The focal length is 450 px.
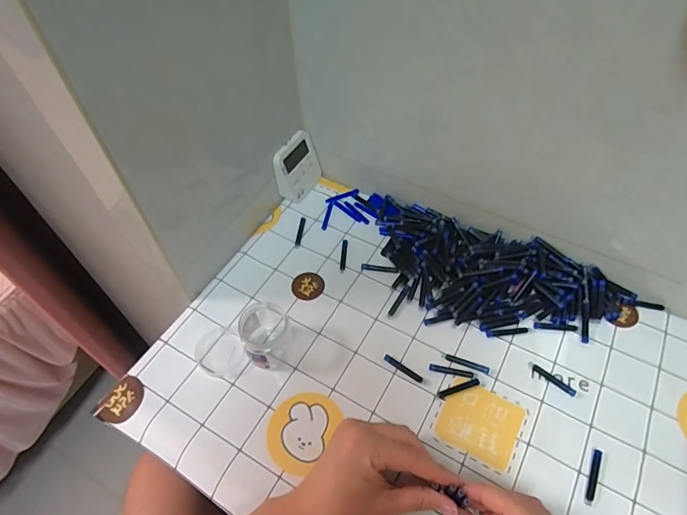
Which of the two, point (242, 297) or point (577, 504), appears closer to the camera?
point (577, 504)

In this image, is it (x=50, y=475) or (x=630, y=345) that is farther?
(x=50, y=475)

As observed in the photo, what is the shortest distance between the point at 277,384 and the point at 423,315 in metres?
0.18

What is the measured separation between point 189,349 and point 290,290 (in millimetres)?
134

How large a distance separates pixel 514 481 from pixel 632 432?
13.3 centimetres

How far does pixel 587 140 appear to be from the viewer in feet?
1.44

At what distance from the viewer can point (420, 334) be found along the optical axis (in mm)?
511

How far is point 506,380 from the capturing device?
1.568 ft

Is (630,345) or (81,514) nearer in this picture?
(630,345)

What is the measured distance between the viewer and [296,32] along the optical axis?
20.89 inches

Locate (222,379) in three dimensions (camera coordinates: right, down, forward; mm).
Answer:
(-130, 131, 479)

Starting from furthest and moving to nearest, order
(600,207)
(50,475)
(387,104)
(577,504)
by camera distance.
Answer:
(50,475) → (387,104) → (600,207) → (577,504)

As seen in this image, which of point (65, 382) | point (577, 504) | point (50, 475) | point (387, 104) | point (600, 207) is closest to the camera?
point (577, 504)

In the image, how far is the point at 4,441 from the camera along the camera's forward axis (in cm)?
91.1

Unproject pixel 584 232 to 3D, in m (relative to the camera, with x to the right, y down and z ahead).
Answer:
(0.278, -0.028, 0.515)

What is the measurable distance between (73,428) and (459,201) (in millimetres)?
1144

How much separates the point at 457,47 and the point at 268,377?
0.39m

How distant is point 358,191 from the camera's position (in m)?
0.65

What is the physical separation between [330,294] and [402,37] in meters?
0.30

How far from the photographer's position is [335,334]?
1.677 ft

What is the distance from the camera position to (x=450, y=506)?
369 millimetres

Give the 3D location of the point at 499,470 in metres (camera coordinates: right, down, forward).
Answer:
(0.148, 0.203, 0.425)

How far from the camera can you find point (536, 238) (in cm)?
55.3
